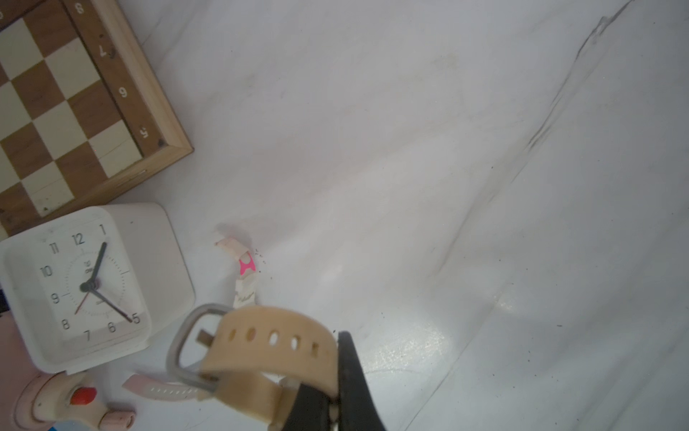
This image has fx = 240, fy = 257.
The spot at pixel (x=439, y=242) is at a depth of 176 millimetres.
The depth at the spot at pixel (x=86, y=67) is 146 millimetres.
The straight-line distance between the spot at pixel (x=439, y=242) and the spot at pixel (x=479, y=109) is 92 millimetres.
Looking through the camera, the spot at pixel (x=320, y=291) is about 181 millimetres away.
In the real scene, the spot at pixel (x=254, y=249) and the spot at pixel (x=86, y=67) are separated by 144 millimetres, point to point.
The depth of the spot at pixel (x=455, y=316) is 179 millimetres.
From the viewpoint of this photo, the spot at pixel (x=452, y=361) is 182 millimetres away.
The depth at the spot at pixel (x=254, y=249) is 180 millimetres.
